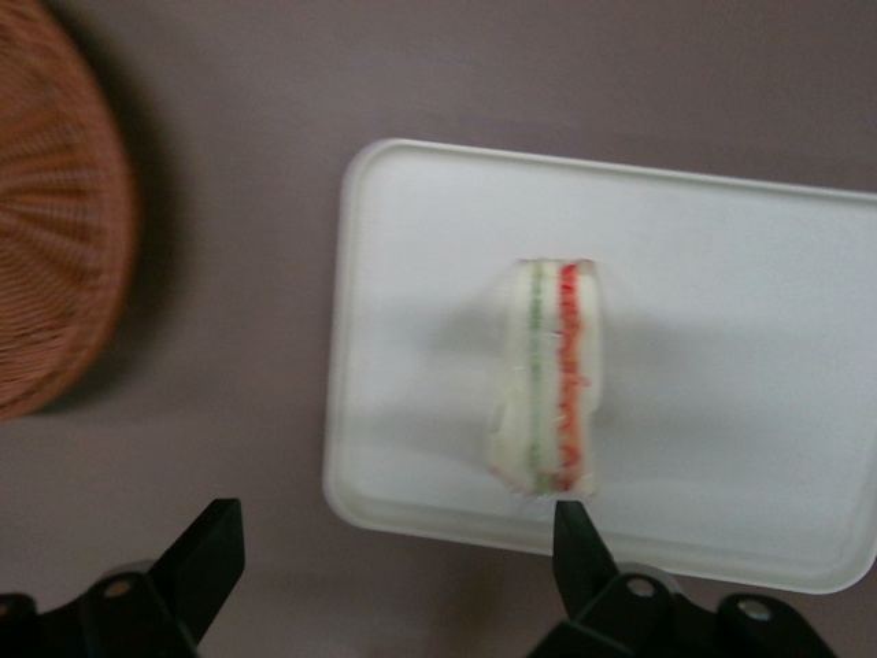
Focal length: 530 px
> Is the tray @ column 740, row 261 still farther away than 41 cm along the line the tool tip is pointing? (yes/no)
No
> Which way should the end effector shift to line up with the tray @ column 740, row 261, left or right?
Right
